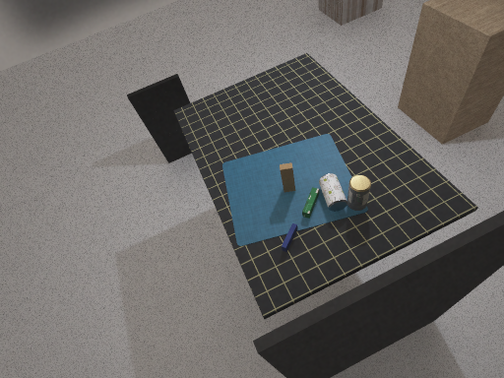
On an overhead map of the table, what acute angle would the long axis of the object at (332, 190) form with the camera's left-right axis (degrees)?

81

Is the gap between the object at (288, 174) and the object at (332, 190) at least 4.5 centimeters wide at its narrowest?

yes

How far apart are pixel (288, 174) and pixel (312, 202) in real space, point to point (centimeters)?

12.5

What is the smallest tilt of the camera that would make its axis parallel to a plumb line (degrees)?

37

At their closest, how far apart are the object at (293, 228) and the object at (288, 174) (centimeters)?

15.1

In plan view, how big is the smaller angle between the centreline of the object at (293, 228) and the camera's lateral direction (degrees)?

62

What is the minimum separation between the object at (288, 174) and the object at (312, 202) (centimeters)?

6.1

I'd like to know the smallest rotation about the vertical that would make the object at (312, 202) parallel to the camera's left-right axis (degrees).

65

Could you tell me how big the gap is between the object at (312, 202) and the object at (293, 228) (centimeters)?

5.1

